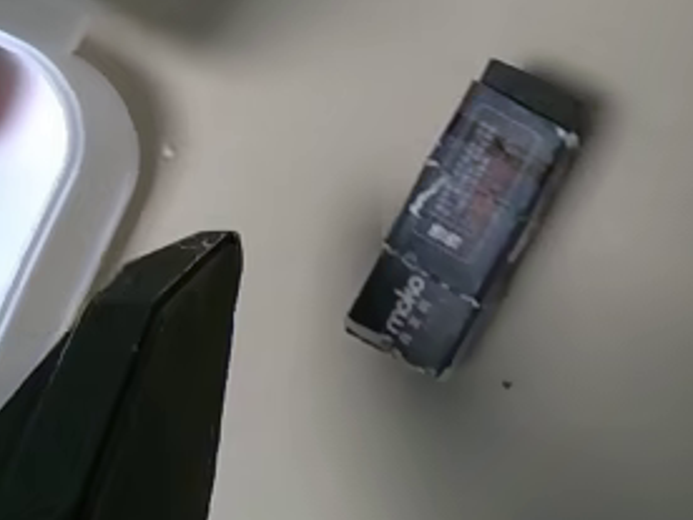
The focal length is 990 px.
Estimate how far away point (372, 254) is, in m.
0.147
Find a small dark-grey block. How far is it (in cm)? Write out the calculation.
Location: (468, 222)
Opposite edges: (397, 354), (543, 82)
Size in the image = sqrt((543 - 397)^2 + (354 - 82)^2) = 309 px
Real size ≈ 4.2 cm
Depth = focal length * real size / size in the image = 990 * 4.2 / 309 = 13.5 cm
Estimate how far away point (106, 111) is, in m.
0.150
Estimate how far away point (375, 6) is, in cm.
14.8
